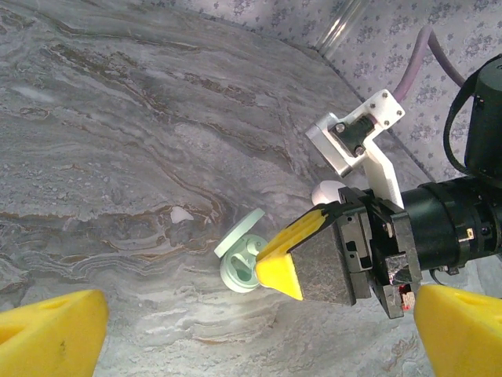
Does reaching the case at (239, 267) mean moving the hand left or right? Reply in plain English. The side of the gripper that the case at (239, 267) is on is the left.
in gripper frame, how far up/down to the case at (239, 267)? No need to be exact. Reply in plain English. The gripper's vertical error to the case at (239, 267), expressed in its own frame, is 101 millimeters down.
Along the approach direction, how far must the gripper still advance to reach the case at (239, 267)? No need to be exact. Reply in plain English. The forward offset of the case at (239, 267) from the gripper's fingertips along the tool axis is 139 millimeters.
